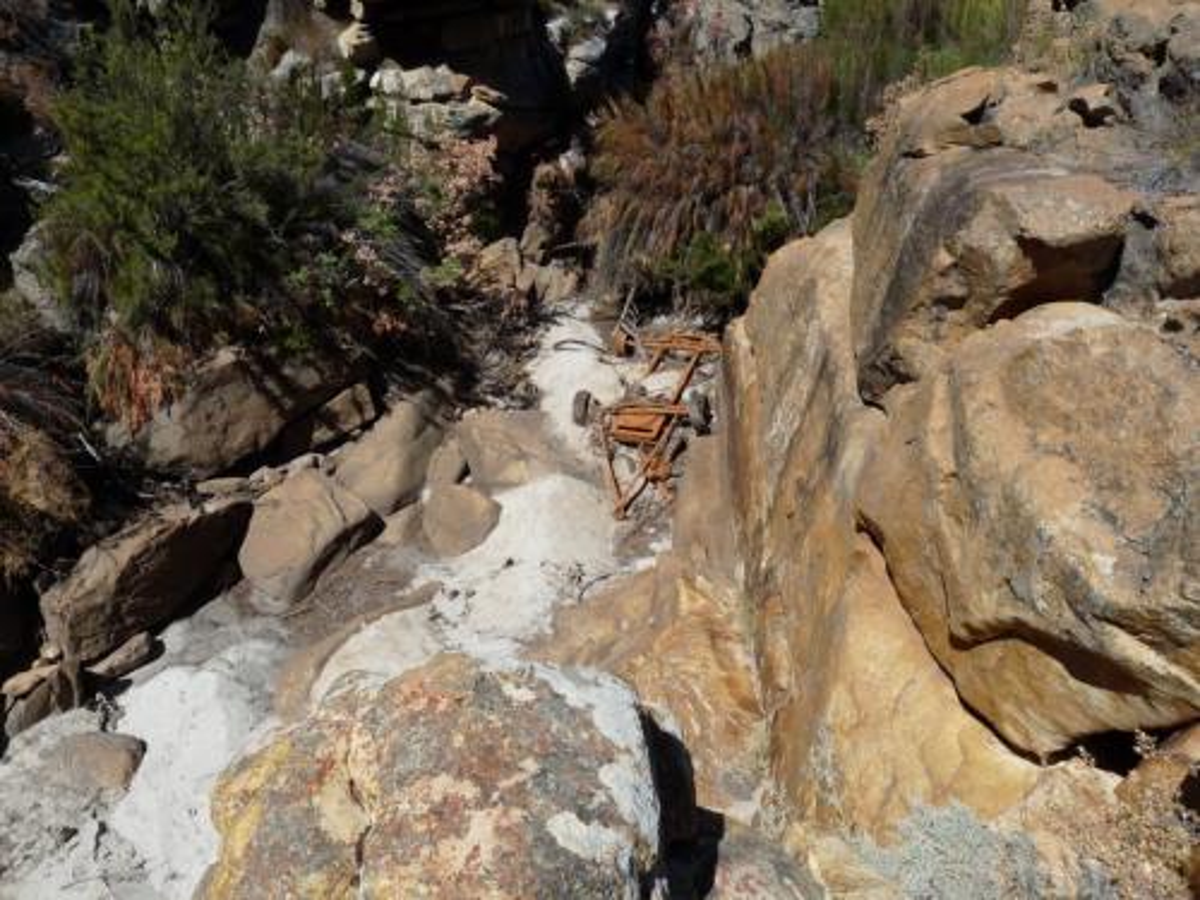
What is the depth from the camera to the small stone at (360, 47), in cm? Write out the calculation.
Edge pixels: (357, 22), (357, 66)
Physical span across the view ≈ 31.8 cm
Apparent span = 66 - 22 = 44 px
Focal length ≈ 950 px
Depth = focal length · physical span / apparent span = 950 · 31.8 / 44 = 686.6 cm
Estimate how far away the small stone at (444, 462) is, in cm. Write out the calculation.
Edge pixels: (447, 437), (447, 484)
Physical span across the view ≈ 28.3 cm
Apparent span = 484 - 437 = 47 px
Depth = focal length · physical span / apparent span = 950 · 28.3 / 47 = 572.0 cm
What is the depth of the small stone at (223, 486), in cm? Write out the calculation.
Edge pixels: (196, 489), (250, 485)
Physical span across the view ≈ 31.2 cm
Apparent span = √((250 - 196)² + (489 - 485)²) = 54 px
Depth = focal length · physical span / apparent span = 950 · 31.2 / 54 = 548.9 cm
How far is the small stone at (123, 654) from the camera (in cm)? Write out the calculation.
Edge pixels: (95, 677), (156, 638)
Physical span across the view ≈ 37.4 cm
Apparent span = √((156 - 95)² + (677 - 638)²) = 72 px
Depth = focal length · physical span / apparent span = 950 · 37.4 / 72 = 493.5 cm
